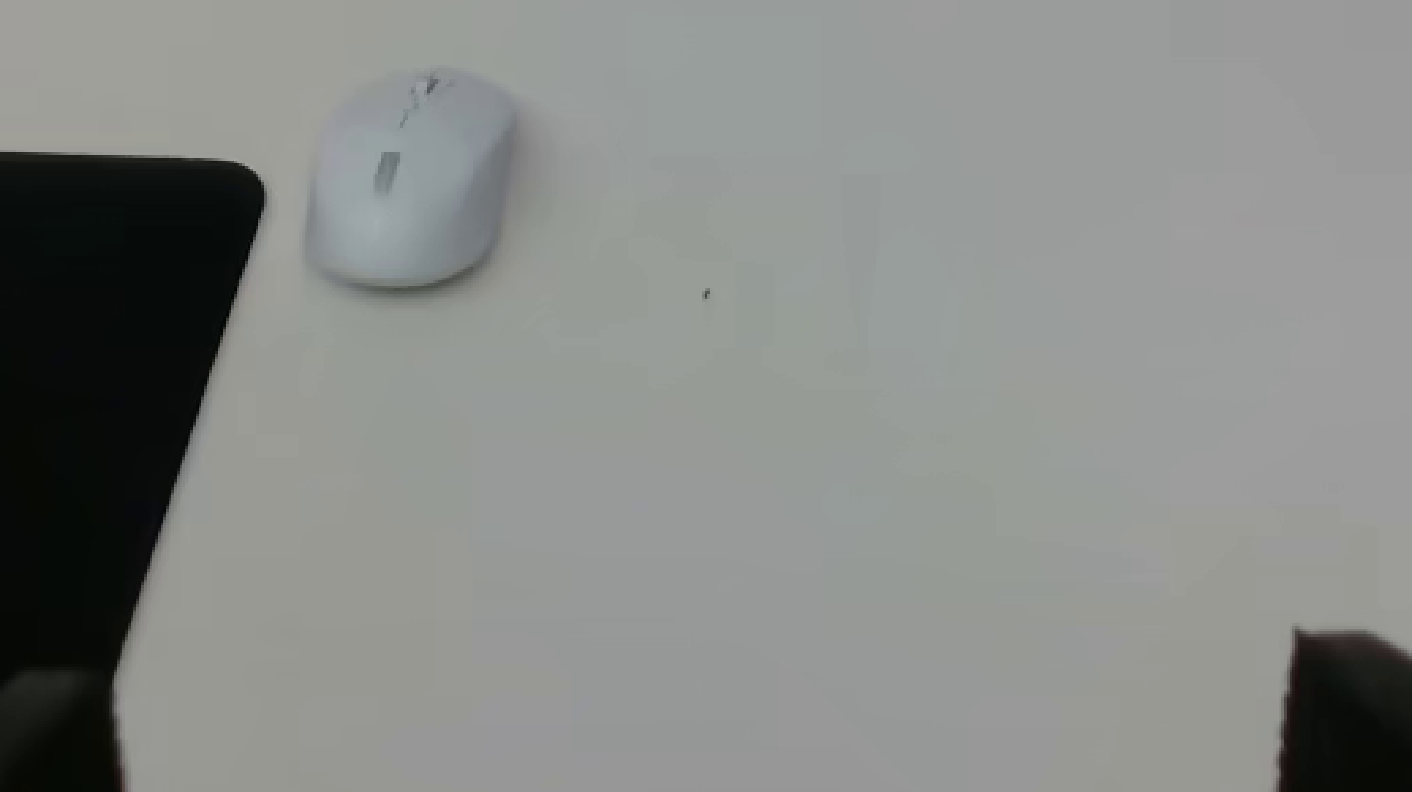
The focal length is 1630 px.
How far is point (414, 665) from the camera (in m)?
0.38
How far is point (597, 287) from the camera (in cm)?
46.1
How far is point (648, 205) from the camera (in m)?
0.48
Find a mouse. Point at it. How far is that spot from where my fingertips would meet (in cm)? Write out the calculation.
Where the fingertips would meet: at (705, 736), depth ≈ 12.0 cm
Mouse: at (409, 183), depth ≈ 47.8 cm
Forward = object depth − fingertip depth = 47.8 − 12.0 = 35.8 cm
Right of the fingertips ≈ -7.2 cm
Down from the fingertips ≈ -6.9 cm
Straight-line distance = √(forward² + right² + down²) = √(35.8² + (-7.2)² + (-6.9)²) = 37.2 cm
